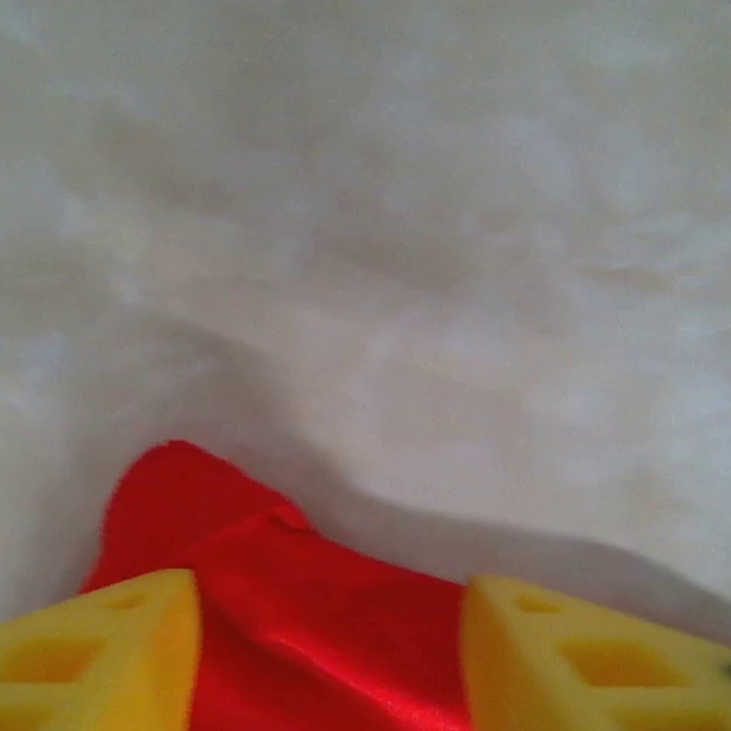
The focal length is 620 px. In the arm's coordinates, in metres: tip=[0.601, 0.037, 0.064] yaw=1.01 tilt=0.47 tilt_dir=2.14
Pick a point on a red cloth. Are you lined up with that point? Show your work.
Red cloth: at (329, 650)
Where the gripper would land: (297, 542)
Gap right in the image ≈ 0.004 m
Gap up in the image ≈ -0.018 m
Image right, in the arm's axes = (cos(yaw), sin(yaw)) = (cos(1.01), sin(1.01)) = (0.532, 0.847)
Image up, in the arm's axes = (-sin(yaw), cos(yaw)) = (-0.847, 0.532)
Move = gap right × image right + gap up × image up = 0.004 × (0.532, 0.847) + (-0.018) × (-0.847, 0.532) = (0.017, -0.006) m
Target = tip + move = (0.601, 0.037) + (0.017, -0.006) = (0.618, 0.031) m
Length of the move = √(0.017² + (-0.006)²) = 0.018 m
Lined up (within 0.02 m)? 0.018 < 0.02, so yes
